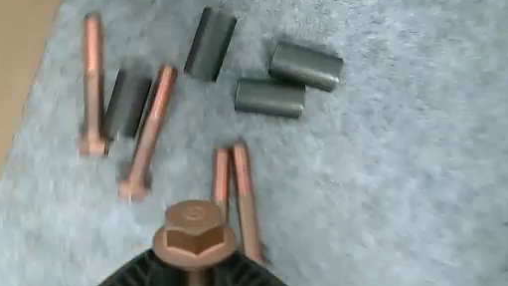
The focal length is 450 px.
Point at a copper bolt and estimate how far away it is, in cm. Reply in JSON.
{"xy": [133, 189], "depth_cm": 23.6}
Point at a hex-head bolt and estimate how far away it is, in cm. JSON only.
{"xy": [195, 239], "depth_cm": 11.6}
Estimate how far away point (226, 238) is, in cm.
12.1
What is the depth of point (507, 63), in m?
0.227
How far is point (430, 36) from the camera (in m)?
0.228
